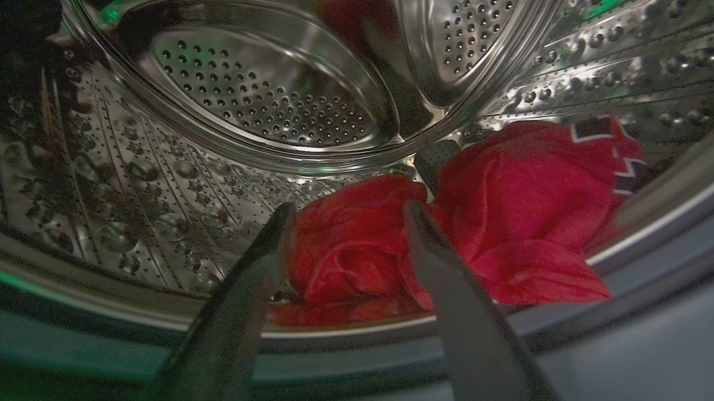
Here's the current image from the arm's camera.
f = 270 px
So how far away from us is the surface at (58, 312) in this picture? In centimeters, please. I'd say 8.7 cm.
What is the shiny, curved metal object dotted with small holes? It is the drum of a washing machine or dryer.
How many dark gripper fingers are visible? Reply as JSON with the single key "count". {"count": 2}
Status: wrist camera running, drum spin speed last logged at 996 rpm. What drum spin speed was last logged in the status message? 996 rpm
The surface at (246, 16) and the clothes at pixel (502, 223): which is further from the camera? The surface at (246, 16) is farther.
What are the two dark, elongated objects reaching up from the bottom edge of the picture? They are the fingers of a gripper.
